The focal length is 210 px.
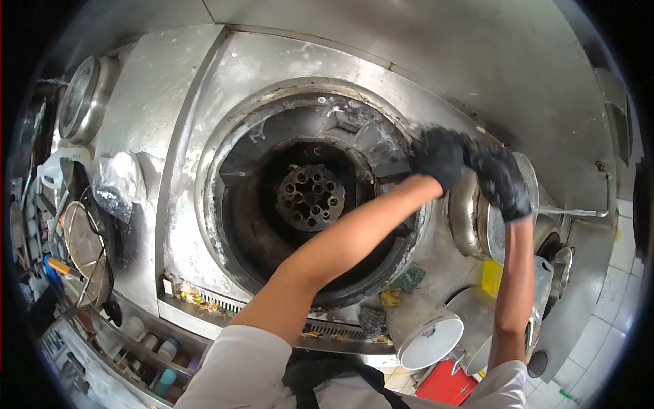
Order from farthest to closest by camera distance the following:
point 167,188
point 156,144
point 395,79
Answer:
point 395,79
point 167,188
point 156,144

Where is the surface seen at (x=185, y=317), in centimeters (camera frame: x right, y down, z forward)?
(-42.5, 31.0, 44.2)

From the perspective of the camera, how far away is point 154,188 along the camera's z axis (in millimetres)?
388

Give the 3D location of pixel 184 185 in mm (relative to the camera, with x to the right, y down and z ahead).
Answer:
(-388, -68, 453)

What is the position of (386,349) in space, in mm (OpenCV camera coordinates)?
(202, 504, 618)

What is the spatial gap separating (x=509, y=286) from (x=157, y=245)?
0.812 metres

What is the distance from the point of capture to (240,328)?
170 millimetres

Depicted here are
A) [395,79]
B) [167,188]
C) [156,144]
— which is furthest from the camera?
[395,79]

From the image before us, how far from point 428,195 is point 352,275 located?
0.233m

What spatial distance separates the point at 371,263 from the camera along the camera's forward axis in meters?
0.411

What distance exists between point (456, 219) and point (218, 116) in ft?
2.316

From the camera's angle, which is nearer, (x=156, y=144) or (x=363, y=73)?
(x=156, y=144)

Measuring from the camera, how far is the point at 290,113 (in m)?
0.339

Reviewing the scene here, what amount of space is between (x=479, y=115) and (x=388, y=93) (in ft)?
1.044

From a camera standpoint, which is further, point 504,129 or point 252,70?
point 504,129

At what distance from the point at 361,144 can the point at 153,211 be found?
543mm

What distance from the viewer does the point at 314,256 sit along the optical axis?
0.800ft

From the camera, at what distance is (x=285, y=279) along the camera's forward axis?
9.05 inches

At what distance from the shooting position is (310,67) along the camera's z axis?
17.55 inches

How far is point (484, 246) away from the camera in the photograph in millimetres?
475

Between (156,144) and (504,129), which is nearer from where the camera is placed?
(156,144)

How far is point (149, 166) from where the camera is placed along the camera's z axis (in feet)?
1.237

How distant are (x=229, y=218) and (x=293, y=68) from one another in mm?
399
